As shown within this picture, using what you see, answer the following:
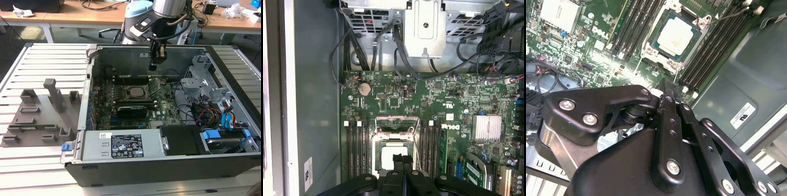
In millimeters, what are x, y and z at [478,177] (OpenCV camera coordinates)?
(120, 109, 224)

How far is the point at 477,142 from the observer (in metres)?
0.28

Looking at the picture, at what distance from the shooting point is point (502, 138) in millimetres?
284

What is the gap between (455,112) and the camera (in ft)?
0.92

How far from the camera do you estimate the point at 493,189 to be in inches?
11.36

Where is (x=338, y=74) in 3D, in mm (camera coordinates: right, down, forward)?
(-88, -42, 260)

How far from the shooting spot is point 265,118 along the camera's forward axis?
291mm

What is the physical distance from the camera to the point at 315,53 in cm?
17.3

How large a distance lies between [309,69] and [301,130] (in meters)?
0.06

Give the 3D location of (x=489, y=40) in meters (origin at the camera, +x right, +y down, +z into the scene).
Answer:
(0.119, -0.073, 0.197)

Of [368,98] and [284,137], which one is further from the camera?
[368,98]

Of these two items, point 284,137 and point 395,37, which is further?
point 395,37

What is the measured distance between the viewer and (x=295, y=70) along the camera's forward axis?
11.8 centimetres

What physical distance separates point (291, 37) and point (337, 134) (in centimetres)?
18.3

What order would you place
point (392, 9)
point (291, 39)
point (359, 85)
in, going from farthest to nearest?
point (359, 85), point (392, 9), point (291, 39)

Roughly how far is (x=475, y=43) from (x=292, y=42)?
285mm

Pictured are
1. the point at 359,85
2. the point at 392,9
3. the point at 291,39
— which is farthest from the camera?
the point at 359,85

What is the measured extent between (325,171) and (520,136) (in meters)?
0.33

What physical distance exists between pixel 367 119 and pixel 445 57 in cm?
17.4

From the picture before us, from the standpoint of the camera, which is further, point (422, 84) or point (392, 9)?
point (422, 84)

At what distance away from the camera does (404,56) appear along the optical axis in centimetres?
19.8

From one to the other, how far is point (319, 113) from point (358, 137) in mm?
100

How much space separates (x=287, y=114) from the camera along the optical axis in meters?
0.12
